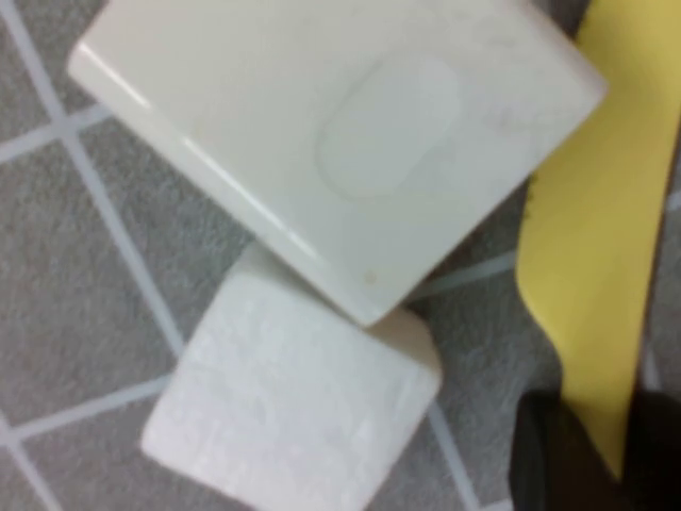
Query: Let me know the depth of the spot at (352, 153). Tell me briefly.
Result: Close to 3 inches.
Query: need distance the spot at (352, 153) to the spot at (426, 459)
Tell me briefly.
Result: About 3 inches apart.
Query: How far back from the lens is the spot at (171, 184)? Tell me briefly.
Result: About 4 inches.
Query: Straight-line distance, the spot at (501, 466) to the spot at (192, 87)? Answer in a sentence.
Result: They're about 4 inches apart.
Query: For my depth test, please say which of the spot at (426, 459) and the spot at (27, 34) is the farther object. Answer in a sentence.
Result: My answer is the spot at (426, 459).
